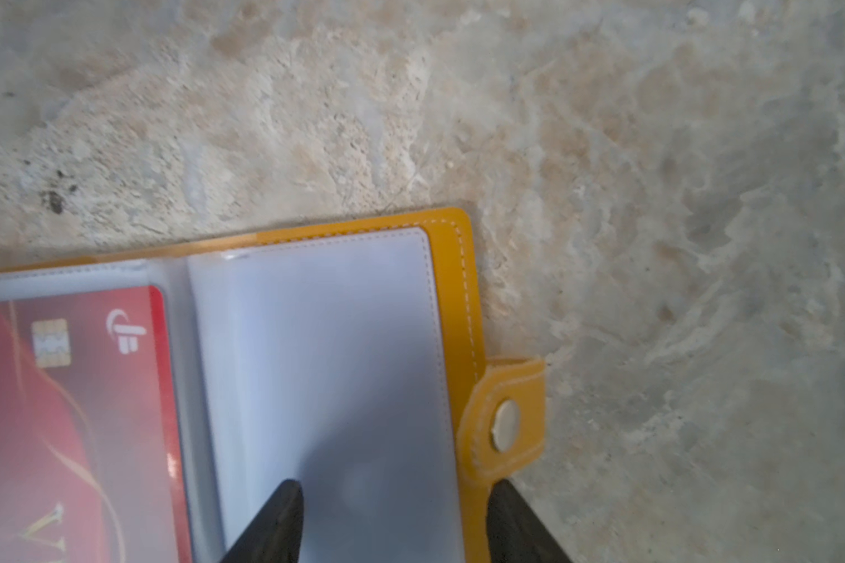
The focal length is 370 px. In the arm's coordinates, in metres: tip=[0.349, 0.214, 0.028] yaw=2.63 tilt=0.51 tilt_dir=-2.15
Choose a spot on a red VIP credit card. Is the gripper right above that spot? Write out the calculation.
Red VIP credit card: pixel (56, 367)
Spot straight below the gripper: (382, 488)
Offset right in the image ~ -0.083 m
Offset up in the image ~ 0.033 m
Image right, in the arm's axes = (cos(yaw), sin(yaw)) = (cos(2.63), sin(2.63)) = (-0.872, 0.490)
Image up, in the arm's axes = (-sin(yaw), cos(yaw)) = (-0.490, -0.872)
Move = offset right * image right + offset up * image up = -0.083 * (-0.872, 0.490) + 0.033 * (-0.490, -0.872) = (0.056, -0.069) m
New position = tip + move = (0.349, 0.214) + (0.056, -0.069) = (0.405, 0.145) m
Distance to move = sqrt(0.056**2 + (-0.069)**2) = 0.089 m
Lined up (within 0.02 m)? 0.089 >= 0.02, so no
